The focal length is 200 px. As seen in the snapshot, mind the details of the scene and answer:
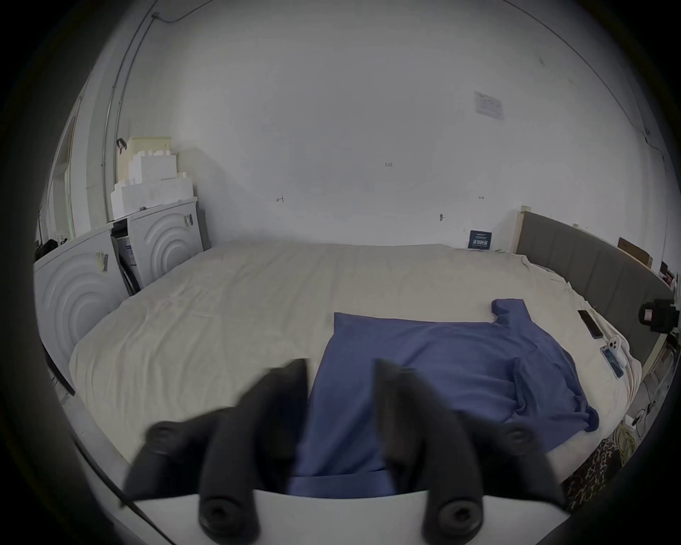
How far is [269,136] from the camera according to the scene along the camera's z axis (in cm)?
98.1

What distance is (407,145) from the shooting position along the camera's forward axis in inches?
37.18

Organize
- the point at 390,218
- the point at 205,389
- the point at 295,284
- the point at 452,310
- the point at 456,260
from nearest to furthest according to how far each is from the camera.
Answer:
the point at 205,389
the point at 452,310
the point at 295,284
the point at 456,260
the point at 390,218

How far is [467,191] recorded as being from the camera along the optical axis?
100.5 centimetres

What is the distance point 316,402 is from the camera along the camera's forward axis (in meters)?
0.301

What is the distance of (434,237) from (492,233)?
43.8cm

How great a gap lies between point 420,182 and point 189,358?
1273 mm

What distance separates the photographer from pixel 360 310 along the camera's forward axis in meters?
0.543

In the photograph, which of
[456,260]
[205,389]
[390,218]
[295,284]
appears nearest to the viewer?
[205,389]

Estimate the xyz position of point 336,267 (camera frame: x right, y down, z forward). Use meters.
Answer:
(-0.019, -0.022, 0.815)

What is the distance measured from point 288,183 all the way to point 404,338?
1063 millimetres

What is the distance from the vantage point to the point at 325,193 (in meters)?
1.110

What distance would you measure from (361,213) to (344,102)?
67.7cm

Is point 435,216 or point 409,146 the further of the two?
point 435,216

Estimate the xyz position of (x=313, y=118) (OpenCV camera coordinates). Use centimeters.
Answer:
(-16.1, -88.6, 92.5)

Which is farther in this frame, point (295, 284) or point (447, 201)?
point (447, 201)

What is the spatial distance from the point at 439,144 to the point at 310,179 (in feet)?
2.587

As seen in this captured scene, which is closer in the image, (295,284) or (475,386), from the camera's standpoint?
(475,386)

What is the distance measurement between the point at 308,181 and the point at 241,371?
1.045 m

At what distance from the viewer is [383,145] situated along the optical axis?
96.2 centimetres

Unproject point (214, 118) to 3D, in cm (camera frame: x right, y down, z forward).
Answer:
(-87.4, -106.4, 92.4)

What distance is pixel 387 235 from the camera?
3.853 feet

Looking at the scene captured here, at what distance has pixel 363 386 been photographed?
0.331 metres
